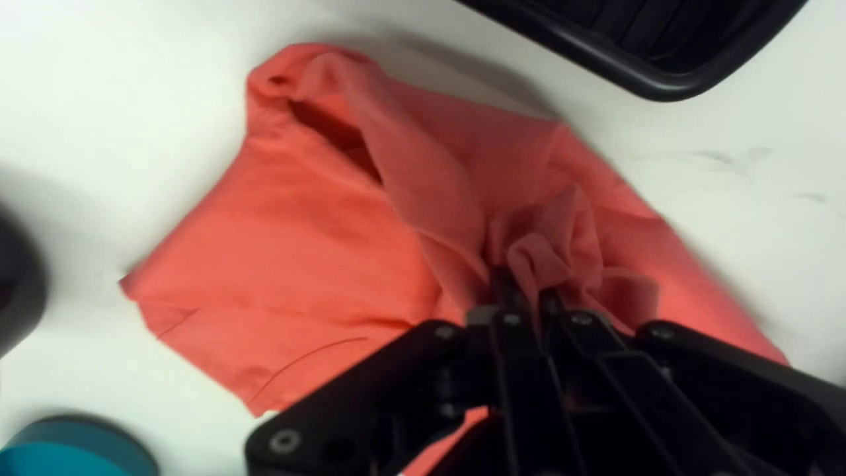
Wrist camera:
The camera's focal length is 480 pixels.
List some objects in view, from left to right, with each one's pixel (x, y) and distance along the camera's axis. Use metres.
- black round object: [23, 286], 0.279 m
- black plastic basket: [659, 50], 0.233 m

